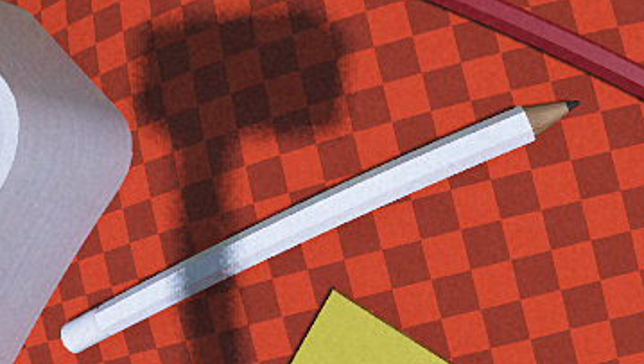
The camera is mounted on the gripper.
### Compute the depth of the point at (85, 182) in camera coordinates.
156 millimetres

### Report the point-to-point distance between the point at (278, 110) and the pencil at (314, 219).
30 millimetres

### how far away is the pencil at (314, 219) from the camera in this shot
147 millimetres

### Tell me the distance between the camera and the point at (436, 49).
149 millimetres

